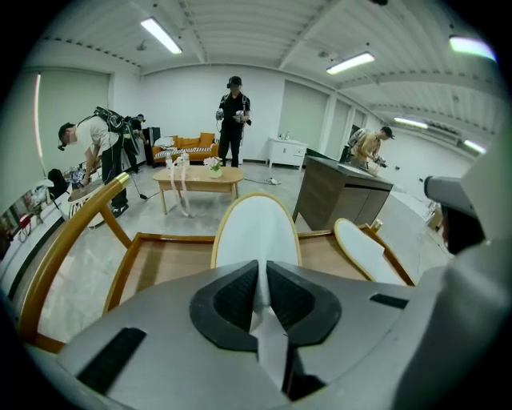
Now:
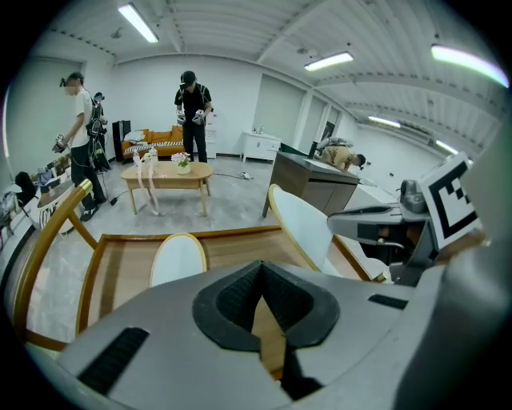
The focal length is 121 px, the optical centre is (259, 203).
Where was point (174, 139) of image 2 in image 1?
[202, 146]
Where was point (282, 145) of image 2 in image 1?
[308, 150]
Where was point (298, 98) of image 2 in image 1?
[322, 102]
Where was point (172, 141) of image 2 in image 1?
[201, 147]
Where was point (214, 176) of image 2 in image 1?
[243, 181]
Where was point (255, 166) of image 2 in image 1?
[281, 172]
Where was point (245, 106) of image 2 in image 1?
[270, 112]
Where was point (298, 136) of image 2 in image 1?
[324, 141]
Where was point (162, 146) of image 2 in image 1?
[191, 152]
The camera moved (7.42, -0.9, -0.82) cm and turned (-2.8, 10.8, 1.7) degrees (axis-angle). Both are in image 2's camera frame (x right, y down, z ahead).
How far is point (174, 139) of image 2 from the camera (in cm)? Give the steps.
In image 1: (202, 146)
Lens distortion: too large to triangulate
Depth ~ 238.3 cm
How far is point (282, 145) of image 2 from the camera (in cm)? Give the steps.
In image 1: (308, 150)
Lens distortion: too large to triangulate
Depth ~ 334.2 cm
